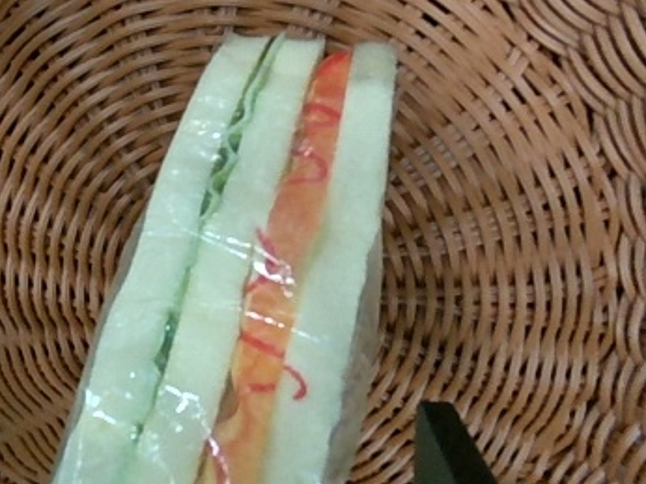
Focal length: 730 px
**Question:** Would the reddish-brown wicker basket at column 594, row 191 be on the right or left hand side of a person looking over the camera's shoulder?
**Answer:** Right

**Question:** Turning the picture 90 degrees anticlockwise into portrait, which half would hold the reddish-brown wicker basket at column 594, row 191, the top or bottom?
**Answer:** Top

